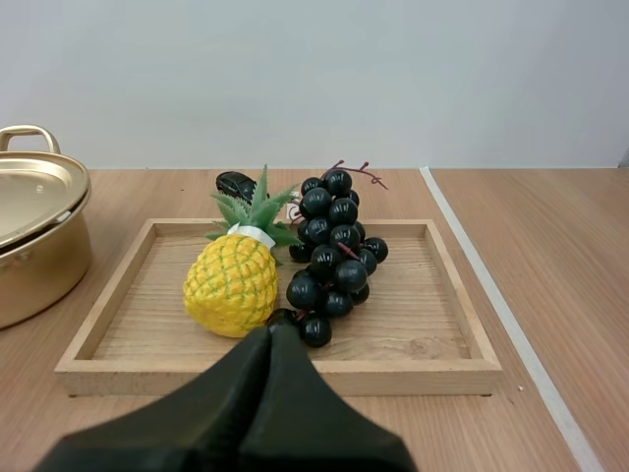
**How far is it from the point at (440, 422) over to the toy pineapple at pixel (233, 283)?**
14.6 cm

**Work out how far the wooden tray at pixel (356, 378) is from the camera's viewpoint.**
22.6 cm

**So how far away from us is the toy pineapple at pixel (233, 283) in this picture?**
22.5 cm

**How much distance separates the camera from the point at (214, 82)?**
42.3 cm

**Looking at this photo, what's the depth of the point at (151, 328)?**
26.3 cm

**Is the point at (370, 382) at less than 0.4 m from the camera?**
Yes

